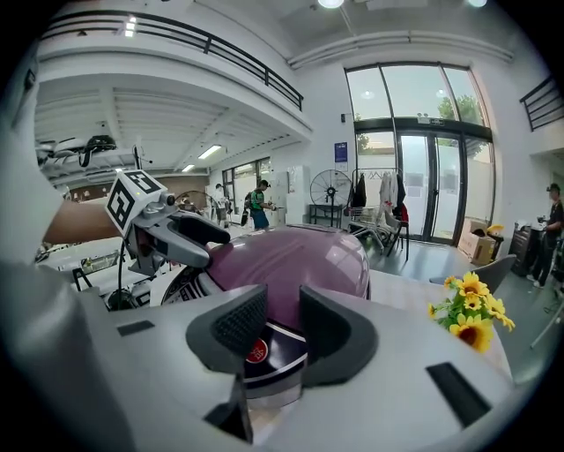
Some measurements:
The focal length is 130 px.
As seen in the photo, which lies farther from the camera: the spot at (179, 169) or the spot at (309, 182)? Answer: The spot at (179, 169).
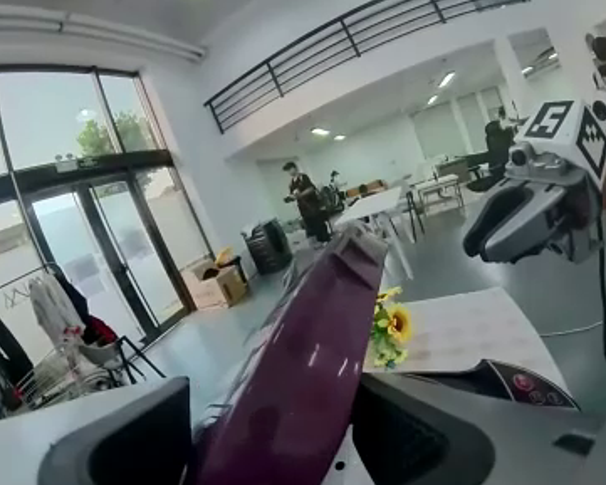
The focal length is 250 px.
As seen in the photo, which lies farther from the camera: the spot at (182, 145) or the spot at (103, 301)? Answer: The spot at (182, 145).
